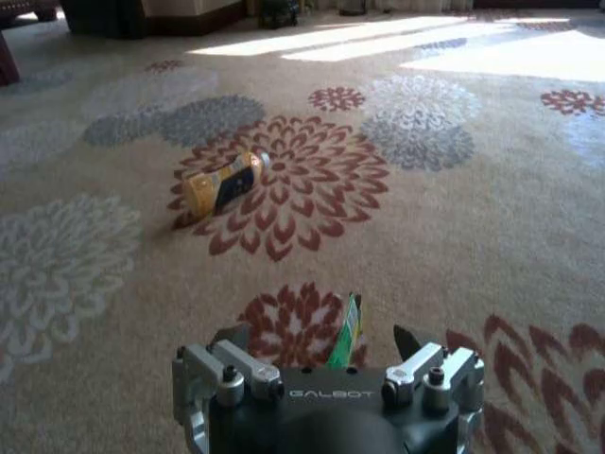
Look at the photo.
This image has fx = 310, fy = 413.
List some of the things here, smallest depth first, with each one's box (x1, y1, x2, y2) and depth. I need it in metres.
1. green snack package: [326, 293, 362, 368]; 0.395 m
2. orange juice bottle: [182, 151, 269, 218]; 0.656 m

